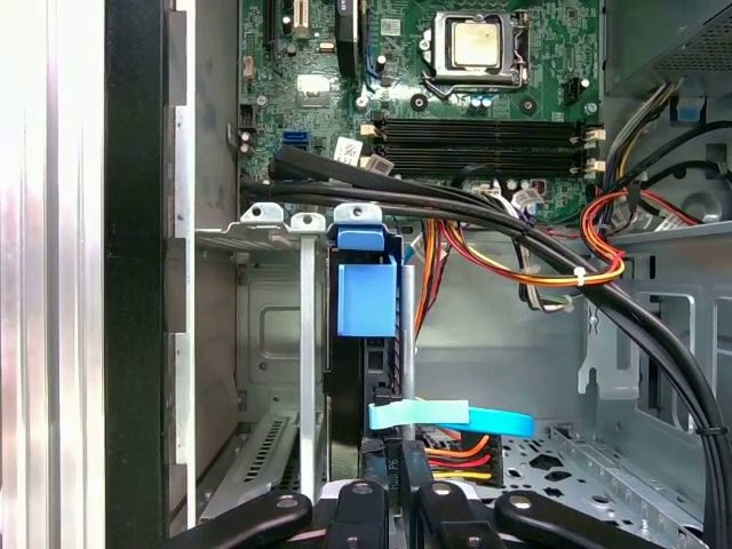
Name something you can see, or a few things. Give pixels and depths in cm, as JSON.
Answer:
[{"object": "disk", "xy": [366, 297], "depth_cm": 16.3}]

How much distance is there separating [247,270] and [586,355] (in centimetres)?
22.3

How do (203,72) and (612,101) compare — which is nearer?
(203,72)

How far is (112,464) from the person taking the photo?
0.14 m

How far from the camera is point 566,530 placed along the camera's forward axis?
0.310ft

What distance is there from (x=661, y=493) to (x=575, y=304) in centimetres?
13.0

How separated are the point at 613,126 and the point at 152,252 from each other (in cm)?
31.6

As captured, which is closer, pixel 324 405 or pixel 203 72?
pixel 324 405

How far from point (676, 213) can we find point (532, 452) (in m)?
0.17

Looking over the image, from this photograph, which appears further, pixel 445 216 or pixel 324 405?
pixel 445 216

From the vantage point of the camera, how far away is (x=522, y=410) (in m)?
0.32

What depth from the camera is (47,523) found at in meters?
0.32

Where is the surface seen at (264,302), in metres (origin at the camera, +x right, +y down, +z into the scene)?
(-0.071, 0.015, 0.314)

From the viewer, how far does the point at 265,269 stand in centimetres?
31.4

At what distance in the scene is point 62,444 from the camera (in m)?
0.32

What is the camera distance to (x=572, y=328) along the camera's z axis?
0.33 m

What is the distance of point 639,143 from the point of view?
1.028ft

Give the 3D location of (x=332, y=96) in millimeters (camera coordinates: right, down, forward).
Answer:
(-23, -123, 302)
